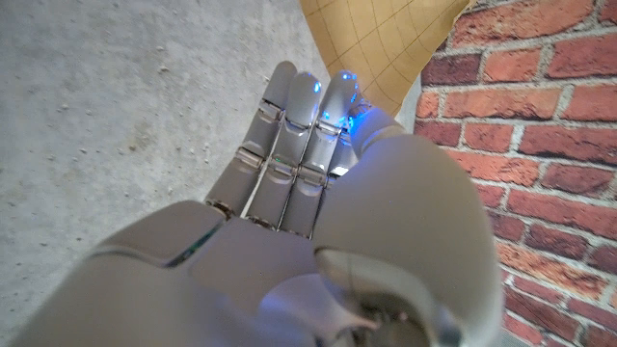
point (446, 140) depth (from camera) ... 546 millimeters
point (171, 40) distance to camera ... 257 millimeters
point (164, 70) vs point (564, 105) farther ... point (564, 105)
